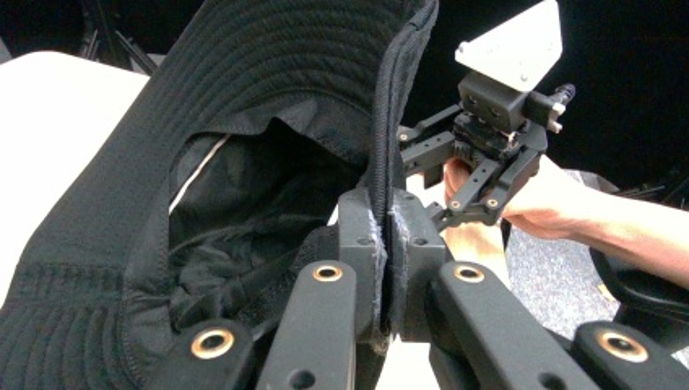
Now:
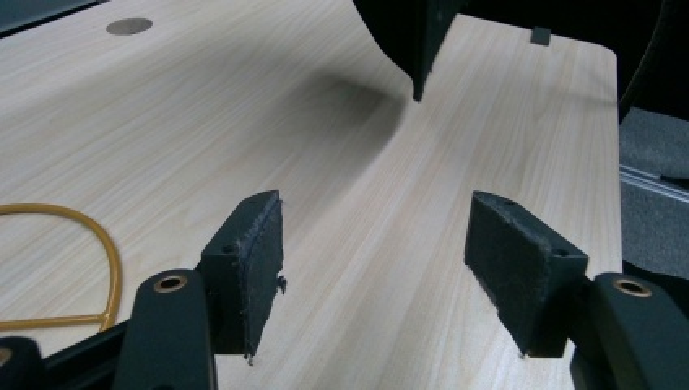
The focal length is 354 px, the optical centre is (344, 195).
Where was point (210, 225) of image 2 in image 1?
out of view
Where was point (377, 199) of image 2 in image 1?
out of view
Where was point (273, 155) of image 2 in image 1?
out of view
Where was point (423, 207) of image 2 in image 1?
out of view
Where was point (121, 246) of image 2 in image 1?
out of view
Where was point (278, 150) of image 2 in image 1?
out of view
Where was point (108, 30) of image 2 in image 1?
out of view
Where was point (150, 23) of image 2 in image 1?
out of view
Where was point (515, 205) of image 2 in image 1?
on the gripper
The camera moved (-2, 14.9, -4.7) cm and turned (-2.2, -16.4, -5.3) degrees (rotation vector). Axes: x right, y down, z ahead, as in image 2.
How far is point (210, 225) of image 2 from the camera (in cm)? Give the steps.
Match in image 1: out of view, so can't triangulate
Estimated depth ≈ 22.4 cm
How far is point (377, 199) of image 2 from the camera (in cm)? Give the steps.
Match in image 1: out of view, so can't triangulate
Estimated depth ≈ 24.4 cm
